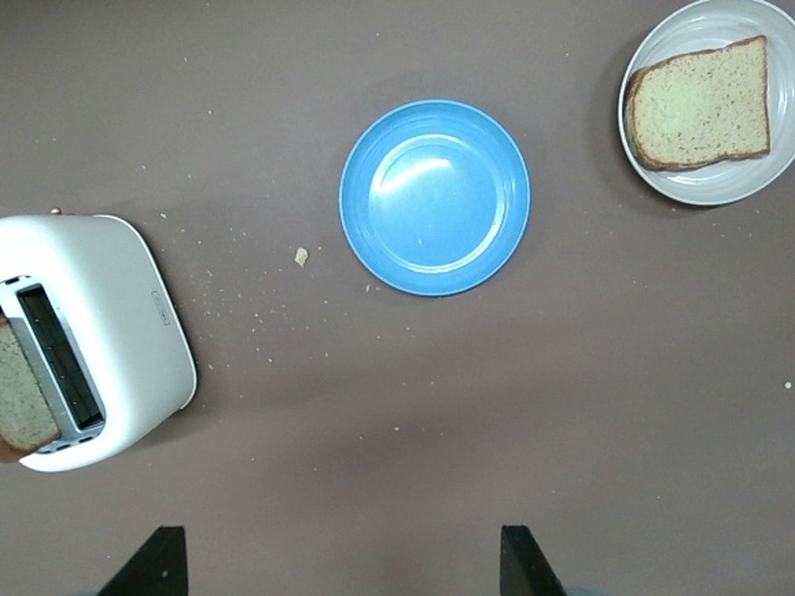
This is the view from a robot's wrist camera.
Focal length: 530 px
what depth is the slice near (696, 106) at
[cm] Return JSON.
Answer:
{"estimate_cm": 53.9}
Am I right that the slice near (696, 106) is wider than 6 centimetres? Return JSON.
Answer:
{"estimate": true}
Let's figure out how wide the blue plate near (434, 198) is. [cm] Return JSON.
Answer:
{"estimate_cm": 19.9}
